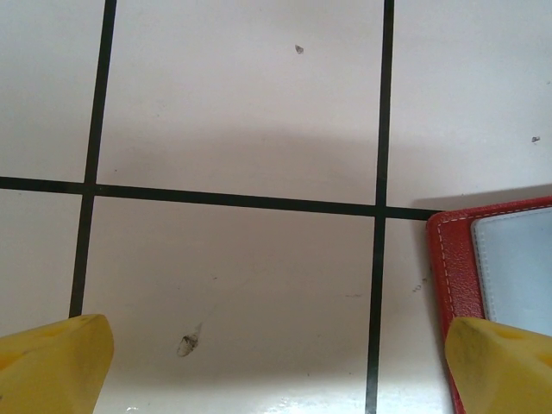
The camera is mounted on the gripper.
Report the point-to-point distance between the point at (522,197) and the point at (357,50). I need it in inches.

3.2 inches

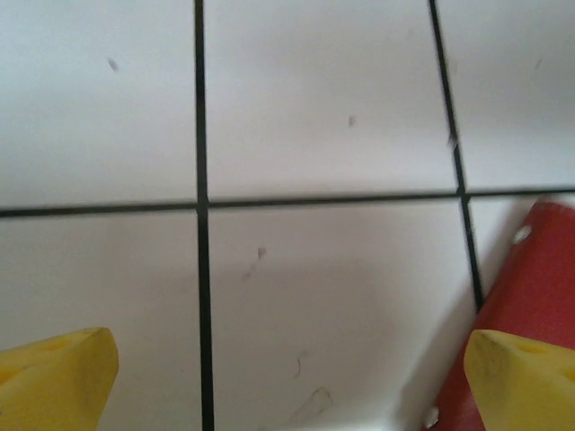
Report the point-to-point distance between the point at (78,24) and the point at (411,296). I need it in inches.

6.4 inches

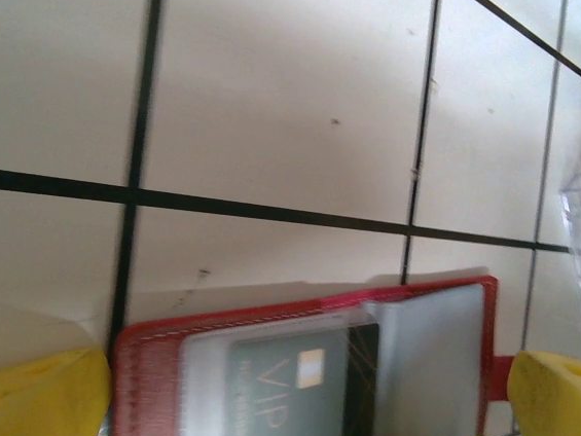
Report the point-to-point distance between the point at (495,397) and the point at (14,164). I need it in inches.

8.1 inches

